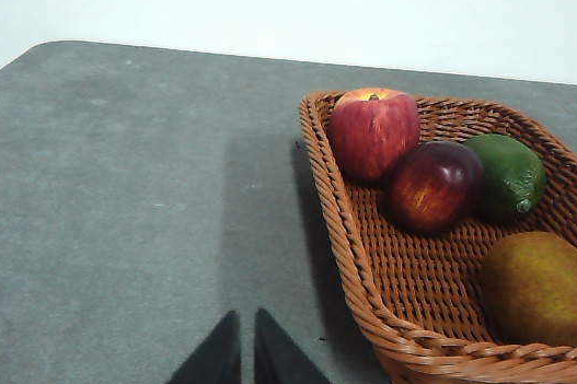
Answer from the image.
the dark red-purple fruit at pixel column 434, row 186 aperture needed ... 5.6 centimetres
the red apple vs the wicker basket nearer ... The wicker basket
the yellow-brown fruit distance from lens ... 24.9 centimetres
